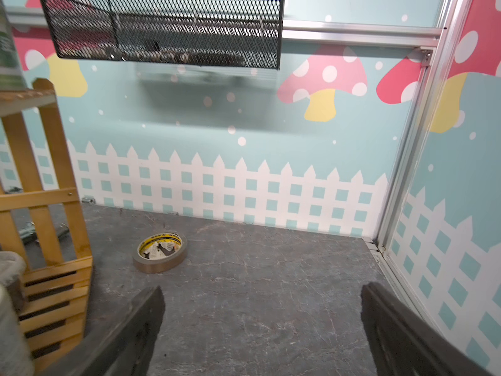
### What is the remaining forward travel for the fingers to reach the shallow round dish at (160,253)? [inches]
9.8 in.

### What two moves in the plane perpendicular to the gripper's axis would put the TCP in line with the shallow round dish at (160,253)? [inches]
Left 8.0 in, then down 8.4 in.

